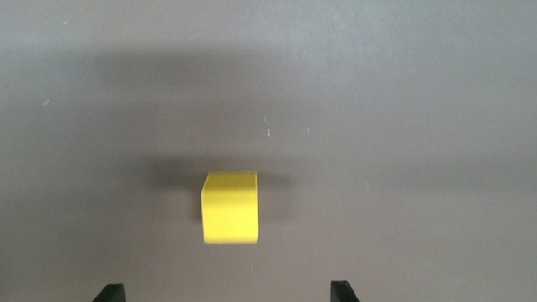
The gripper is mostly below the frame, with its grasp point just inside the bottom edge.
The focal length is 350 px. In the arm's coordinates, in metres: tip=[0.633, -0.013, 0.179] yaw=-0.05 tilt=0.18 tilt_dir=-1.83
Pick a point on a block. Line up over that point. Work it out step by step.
Block: at (231, 206)
Going straight down, the gripper lands at: (245, 167)
Gap right in the picture ≈ -0.010 m
Gap up in the picture ≈ -0.018 m
Picture right, in the arm's axes = (cos(yaw), sin(yaw)) = (cos(-0.05), sin(-0.05)) = (0.999, -0.050)
Picture up, in the arm's axes = (-sin(yaw), cos(yaw)) = (0.050, 0.999)
Move = gap right * picture right + gap up * picture up = -0.010 * (0.999, -0.050) + (-0.018) * (0.050, 0.999) = (-0.011, -0.017) m
New position = tip + move = (0.633, -0.013) + (-0.011, -0.017) = (0.622, -0.030) m
Distance to move = sqrt((-0.011)^2 + (-0.017)^2) = 0.02025 m
Already lined up (within 0.02 m)? 0.02025 >= 0.02, so no
